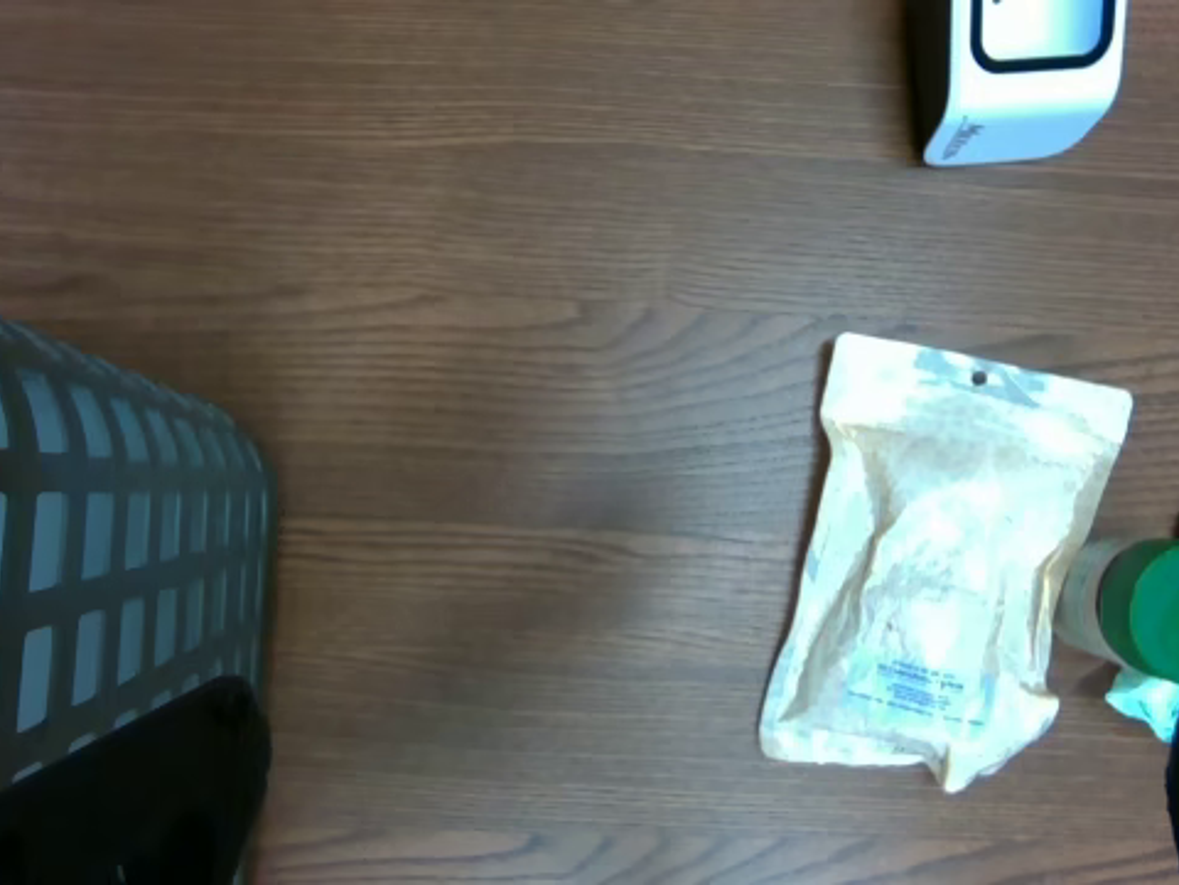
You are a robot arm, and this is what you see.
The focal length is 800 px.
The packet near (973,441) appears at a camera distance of 42.0 cm.
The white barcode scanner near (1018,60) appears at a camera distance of 38.5 cm.
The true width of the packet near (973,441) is 13.2 cm.
